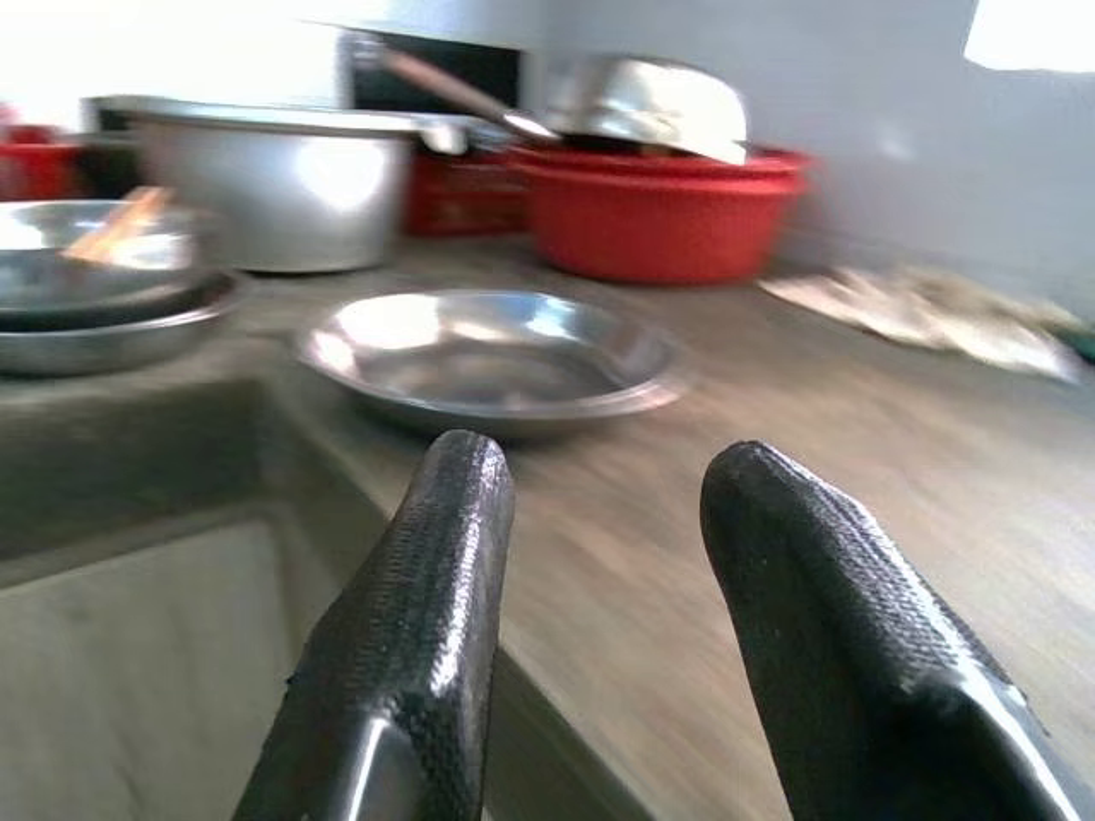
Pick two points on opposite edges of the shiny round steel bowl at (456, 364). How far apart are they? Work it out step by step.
True size ≈ 17.0 cm
Opposite edges: (307, 364), (681, 364)
Size in the image = 681 - 307 = 374 px
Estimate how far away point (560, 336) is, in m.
0.397
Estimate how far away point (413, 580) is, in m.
0.064
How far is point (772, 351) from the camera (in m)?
0.454
